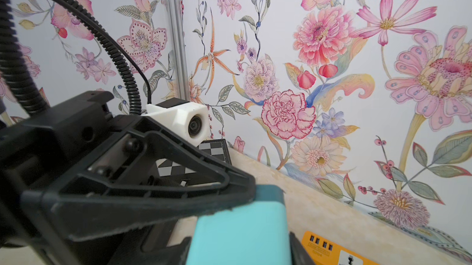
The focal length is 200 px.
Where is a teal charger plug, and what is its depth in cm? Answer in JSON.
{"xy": [239, 262], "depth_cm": 7.1}
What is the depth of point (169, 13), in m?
0.694
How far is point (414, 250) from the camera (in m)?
0.379
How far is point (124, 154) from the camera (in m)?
0.107
